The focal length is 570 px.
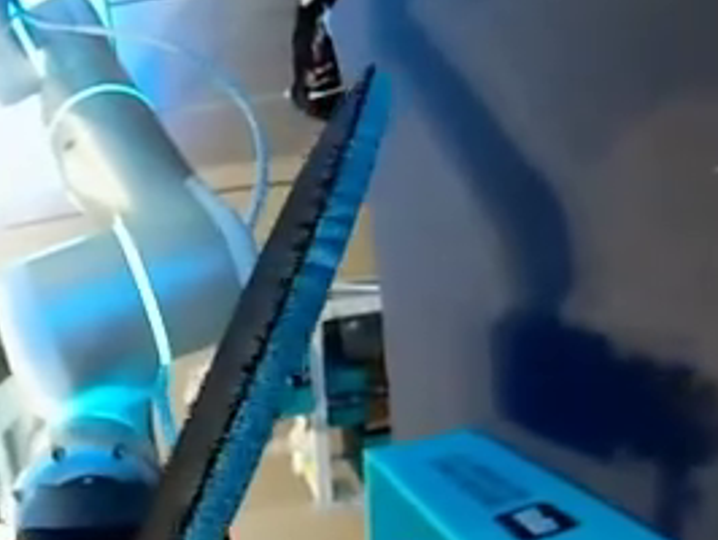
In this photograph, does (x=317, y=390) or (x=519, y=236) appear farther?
(x=317, y=390)

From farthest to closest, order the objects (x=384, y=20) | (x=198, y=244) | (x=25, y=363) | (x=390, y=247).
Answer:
(x=390, y=247) > (x=384, y=20) > (x=198, y=244) > (x=25, y=363)

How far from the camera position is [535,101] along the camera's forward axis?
475 millimetres

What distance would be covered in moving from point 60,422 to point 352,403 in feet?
5.837

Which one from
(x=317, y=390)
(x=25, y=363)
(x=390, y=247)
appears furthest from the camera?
(x=317, y=390)

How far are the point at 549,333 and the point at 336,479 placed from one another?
177.2 centimetres

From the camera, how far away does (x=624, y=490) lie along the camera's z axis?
402mm

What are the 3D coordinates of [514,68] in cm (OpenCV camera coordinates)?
(15.3, -18.3, 49.5)

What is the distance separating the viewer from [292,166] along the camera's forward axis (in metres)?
2.285

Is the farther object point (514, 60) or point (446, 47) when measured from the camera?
point (446, 47)

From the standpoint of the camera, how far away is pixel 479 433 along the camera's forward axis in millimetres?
651

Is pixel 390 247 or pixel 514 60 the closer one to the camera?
pixel 514 60

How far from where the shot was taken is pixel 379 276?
0.952 m

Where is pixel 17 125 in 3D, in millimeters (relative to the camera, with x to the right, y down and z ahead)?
(-1078, -516, 1597)

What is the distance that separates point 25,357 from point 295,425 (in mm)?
1979

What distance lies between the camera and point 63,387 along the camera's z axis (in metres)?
0.301

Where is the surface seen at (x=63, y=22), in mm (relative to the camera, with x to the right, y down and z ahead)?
(-272, -260, 480)

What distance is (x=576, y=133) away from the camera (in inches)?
17.01

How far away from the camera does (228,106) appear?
2123 mm

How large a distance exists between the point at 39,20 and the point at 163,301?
37.2 centimetres

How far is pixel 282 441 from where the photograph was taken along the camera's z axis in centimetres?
240.1

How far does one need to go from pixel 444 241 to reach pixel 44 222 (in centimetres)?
184.0

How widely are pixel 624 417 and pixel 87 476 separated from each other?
38.5 cm
